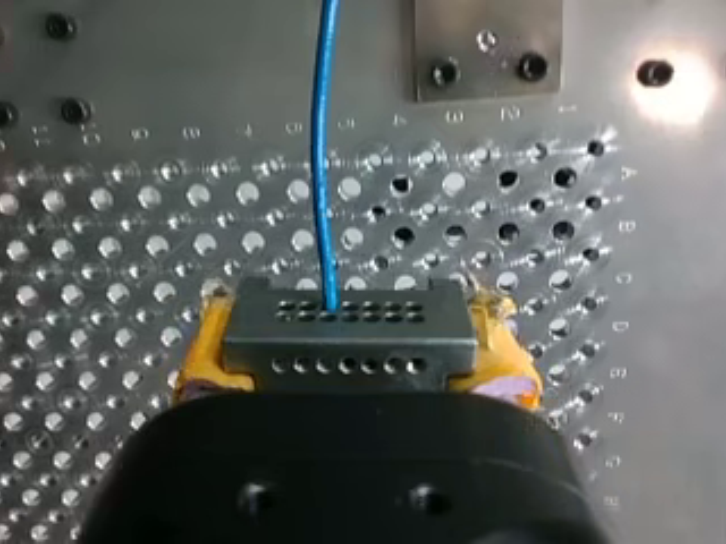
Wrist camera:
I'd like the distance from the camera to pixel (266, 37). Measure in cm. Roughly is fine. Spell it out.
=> Twenty-five centimetres.
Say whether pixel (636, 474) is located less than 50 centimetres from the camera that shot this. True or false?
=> True.
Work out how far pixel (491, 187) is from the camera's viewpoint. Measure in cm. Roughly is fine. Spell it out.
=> Twenty-six centimetres.
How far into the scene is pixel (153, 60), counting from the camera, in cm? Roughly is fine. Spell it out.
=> Twenty-six centimetres.
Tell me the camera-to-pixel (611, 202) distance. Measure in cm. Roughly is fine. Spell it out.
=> Twenty-six centimetres.
